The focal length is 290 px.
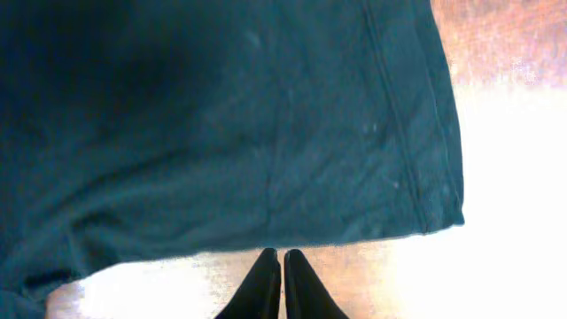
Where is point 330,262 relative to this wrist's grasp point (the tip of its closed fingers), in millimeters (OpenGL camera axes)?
(35, -39, -110)

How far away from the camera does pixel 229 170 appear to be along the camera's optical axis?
19.9 centimetres

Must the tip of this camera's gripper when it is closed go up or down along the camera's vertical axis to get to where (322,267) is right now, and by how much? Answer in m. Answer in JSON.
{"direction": "down", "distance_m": 0.043}

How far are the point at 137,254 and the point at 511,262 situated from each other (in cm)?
27.0

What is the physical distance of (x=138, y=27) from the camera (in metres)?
0.185

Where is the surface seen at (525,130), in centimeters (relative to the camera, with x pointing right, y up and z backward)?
(14.0, 1.6, -16.3)

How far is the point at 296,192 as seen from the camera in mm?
195

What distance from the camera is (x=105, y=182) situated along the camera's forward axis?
0.717 ft

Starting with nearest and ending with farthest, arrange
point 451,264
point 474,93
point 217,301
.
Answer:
1. point 474,93
2. point 451,264
3. point 217,301

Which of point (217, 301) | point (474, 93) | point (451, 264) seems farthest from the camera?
point (217, 301)

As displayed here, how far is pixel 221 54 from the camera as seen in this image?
182 millimetres

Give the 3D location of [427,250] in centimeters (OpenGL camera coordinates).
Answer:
(9.7, -6.1, -19.0)

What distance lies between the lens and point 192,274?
229mm

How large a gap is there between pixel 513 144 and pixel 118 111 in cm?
25.6

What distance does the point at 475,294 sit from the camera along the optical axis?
191mm

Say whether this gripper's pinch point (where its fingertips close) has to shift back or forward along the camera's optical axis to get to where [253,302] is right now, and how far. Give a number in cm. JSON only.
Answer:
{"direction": "back", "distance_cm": 3.5}

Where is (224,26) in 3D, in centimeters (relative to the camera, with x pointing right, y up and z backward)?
(-3.5, 8.2, -17.7)

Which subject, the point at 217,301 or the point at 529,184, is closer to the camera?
the point at 529,184

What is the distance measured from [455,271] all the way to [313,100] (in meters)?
0.148

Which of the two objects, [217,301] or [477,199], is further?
[217,301]

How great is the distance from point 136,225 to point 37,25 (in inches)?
6.22

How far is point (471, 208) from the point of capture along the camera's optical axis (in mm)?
179

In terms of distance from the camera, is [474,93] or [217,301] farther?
[217,301]

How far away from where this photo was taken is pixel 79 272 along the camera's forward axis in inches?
9.72

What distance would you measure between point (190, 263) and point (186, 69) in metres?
0.147

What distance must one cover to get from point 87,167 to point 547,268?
0.325m

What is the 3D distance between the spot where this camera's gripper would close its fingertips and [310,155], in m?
0.102
